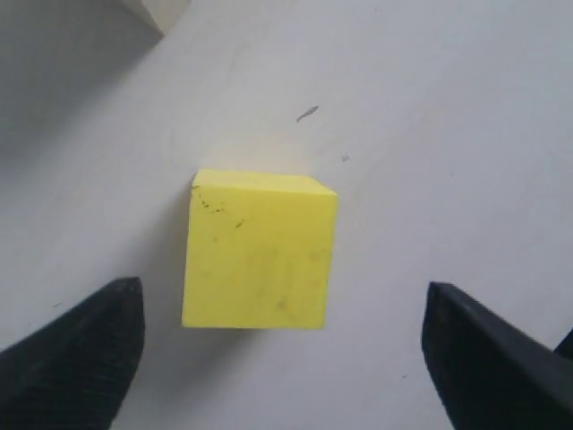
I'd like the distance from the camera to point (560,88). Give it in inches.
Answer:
Approximately 9.8 in
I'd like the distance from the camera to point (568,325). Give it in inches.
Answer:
Approximately 10.8 in
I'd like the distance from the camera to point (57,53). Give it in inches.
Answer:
Approximately 8.3 in
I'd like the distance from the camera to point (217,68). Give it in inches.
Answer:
Approximately 8.7 in
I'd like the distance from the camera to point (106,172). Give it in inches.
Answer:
Approximately 8.7 in
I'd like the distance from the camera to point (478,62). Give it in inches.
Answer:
Approximately 9.5 in
